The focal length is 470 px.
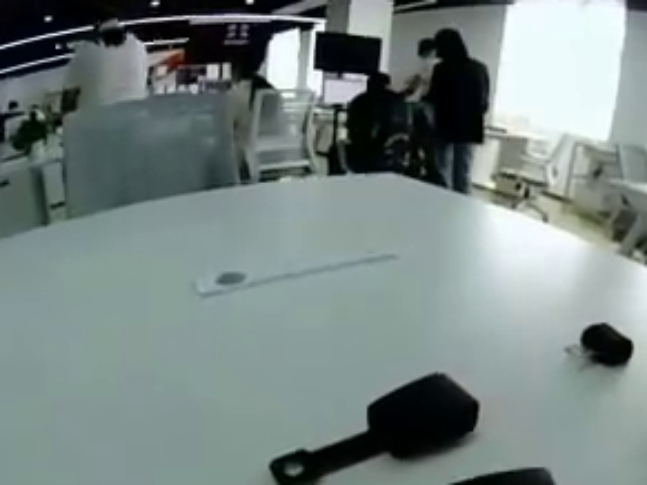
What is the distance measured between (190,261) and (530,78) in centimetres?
549.1

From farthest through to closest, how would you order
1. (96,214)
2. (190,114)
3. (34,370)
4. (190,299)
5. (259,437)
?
(190,114)
(96,214)
(190,299)
(34,370)
(259,437)

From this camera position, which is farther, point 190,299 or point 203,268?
point 203,268

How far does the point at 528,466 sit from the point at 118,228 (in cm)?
78.8

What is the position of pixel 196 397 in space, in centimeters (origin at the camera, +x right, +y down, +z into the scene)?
(-10.6, 12.1, 36.2)

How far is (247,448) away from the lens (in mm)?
306

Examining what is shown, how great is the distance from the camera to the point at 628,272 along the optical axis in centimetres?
67.1

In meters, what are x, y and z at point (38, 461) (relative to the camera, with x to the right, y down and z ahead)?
(-0.224, 0.146, 0.283)

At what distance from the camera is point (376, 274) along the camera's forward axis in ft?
1.976

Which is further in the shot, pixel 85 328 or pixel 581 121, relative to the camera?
pixel 581 121

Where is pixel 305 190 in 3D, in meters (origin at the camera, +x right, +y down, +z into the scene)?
(-0.041, -0.119, 1.067)

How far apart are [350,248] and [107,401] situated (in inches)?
16.73

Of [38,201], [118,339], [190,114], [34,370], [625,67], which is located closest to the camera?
[34,370]

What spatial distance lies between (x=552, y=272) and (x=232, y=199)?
2.130 feet

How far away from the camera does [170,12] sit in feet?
20.524

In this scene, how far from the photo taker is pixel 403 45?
664.8cm

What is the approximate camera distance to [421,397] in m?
0.316

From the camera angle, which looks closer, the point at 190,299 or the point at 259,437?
the point at 259,437

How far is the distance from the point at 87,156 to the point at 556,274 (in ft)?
3.403

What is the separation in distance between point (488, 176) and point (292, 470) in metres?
4.676

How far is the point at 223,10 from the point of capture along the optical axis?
21.769 ft

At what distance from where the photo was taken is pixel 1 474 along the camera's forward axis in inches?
10.48

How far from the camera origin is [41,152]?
3208 mm
